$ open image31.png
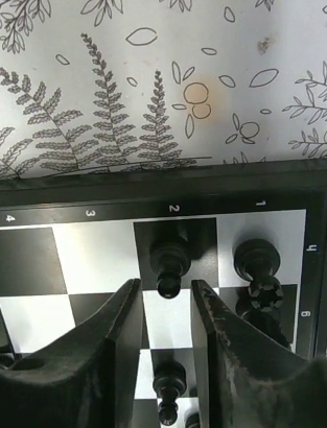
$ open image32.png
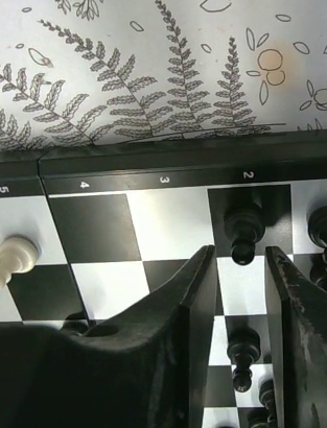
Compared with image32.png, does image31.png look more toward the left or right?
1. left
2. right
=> 2. right
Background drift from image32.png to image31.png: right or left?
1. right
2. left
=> 2. left
